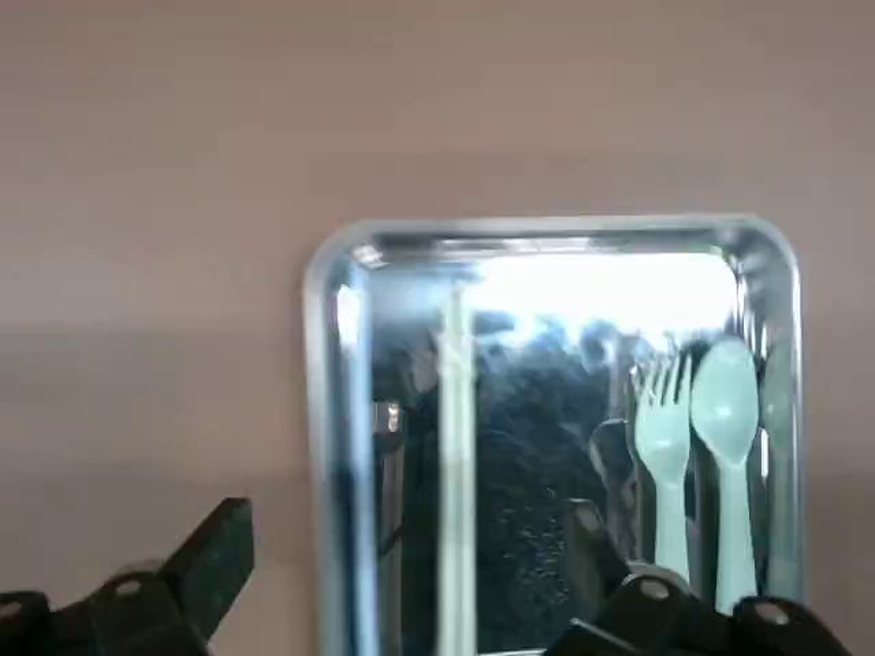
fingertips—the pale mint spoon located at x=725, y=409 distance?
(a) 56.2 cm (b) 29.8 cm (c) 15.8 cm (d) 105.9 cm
(c) 15.8 cm
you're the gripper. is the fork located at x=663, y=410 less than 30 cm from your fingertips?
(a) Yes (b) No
(a) Yes
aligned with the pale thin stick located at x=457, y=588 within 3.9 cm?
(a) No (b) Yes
(a) No
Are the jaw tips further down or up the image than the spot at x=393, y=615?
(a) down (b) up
(b) up
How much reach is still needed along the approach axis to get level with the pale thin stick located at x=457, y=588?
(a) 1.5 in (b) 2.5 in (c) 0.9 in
(b) 2.5 in
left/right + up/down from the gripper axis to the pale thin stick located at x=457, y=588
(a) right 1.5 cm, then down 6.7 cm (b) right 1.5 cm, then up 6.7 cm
(a) right 1.5 cm, then down 6.7 cm
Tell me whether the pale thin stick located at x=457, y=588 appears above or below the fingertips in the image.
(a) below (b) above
(a) below
